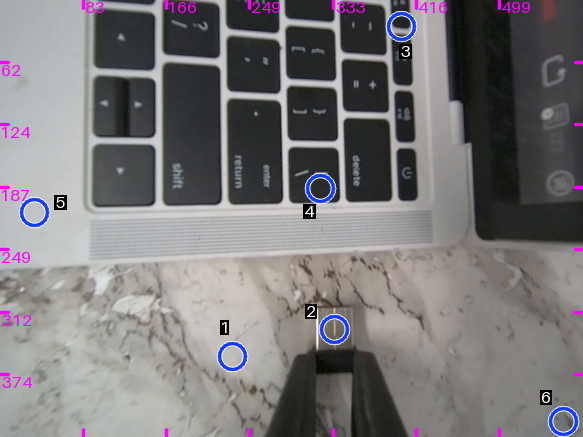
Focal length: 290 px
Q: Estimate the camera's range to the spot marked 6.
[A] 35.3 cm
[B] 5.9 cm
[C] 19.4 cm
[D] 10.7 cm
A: D
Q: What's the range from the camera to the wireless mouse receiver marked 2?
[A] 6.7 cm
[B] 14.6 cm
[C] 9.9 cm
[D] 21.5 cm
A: C
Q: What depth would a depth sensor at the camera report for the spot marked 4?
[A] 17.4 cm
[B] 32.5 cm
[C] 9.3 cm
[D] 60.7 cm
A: C
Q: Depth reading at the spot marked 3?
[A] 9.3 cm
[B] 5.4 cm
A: A
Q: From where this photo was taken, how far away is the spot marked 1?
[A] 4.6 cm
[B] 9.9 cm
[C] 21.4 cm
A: B
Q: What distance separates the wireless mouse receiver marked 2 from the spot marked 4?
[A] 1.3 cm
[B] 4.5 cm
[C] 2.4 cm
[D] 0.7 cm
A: B
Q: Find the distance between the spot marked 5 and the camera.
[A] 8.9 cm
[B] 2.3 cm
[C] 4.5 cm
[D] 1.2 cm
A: A
